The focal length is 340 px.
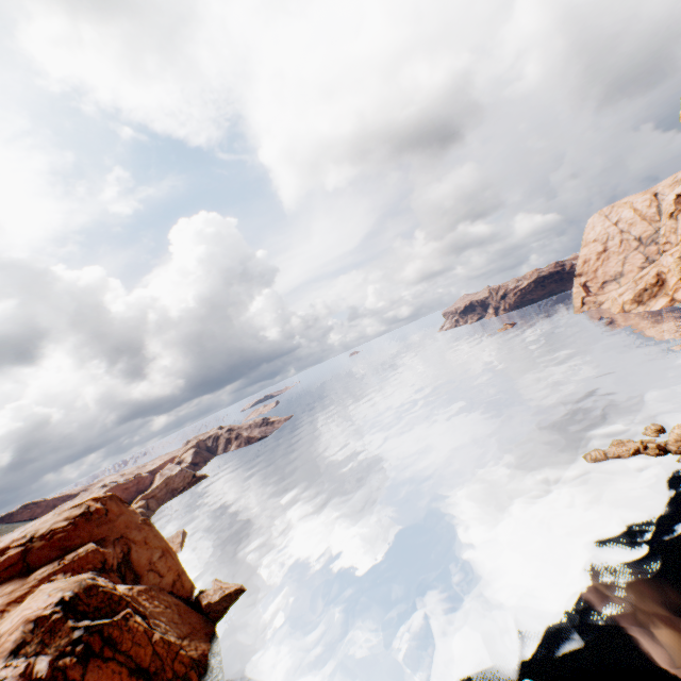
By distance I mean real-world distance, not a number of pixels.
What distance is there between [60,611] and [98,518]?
21.3 meters

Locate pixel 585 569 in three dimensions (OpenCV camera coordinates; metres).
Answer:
(19.86, 18.57, 27.58)

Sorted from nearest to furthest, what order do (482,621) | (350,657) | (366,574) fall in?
(482,621), (350,657), (366,574)

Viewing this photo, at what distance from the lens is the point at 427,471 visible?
54.4m

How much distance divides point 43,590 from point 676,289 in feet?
388

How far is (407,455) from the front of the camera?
6359cm

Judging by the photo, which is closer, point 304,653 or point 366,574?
point 304,653

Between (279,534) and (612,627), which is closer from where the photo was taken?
(612,627)

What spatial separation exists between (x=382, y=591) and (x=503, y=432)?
107ft

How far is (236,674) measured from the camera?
32.9m

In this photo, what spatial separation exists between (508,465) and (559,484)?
26.8 ft

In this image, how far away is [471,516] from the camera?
39688 mm

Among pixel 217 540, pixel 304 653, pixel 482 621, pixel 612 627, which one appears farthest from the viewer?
pixel 217 540

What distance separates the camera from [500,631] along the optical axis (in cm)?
2589

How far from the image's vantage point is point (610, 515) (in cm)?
3145

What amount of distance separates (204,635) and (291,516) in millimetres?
22732

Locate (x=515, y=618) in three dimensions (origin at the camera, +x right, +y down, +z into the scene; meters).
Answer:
(13.53, 21.50, 26.31)

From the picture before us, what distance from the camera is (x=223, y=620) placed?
4128 cm

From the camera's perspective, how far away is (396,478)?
187ft

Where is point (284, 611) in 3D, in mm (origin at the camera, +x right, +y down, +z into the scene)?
(-6281, 30446, 38281)

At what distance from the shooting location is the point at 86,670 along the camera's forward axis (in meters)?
24.2

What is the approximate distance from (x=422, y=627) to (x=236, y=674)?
19.1 meters

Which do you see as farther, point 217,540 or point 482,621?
point 217,540
